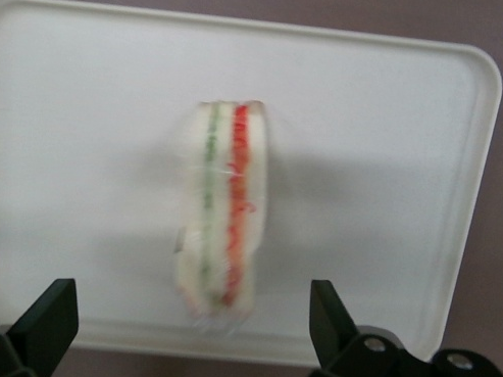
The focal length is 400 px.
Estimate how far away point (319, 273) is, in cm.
32.2
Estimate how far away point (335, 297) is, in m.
0.130
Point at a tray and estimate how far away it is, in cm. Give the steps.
Location: (70, 112)
Endpoints: (201, 357), (238, 19)
Size in the image = sqrt((238 - 201)**2 + (357 - 19)**2) = 340 px
True size ~ 27.5 cm
Depth = focal length * true size / size in the image = 400 * 27.5 / 340 = 32.4 cm
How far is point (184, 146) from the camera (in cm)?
30.0
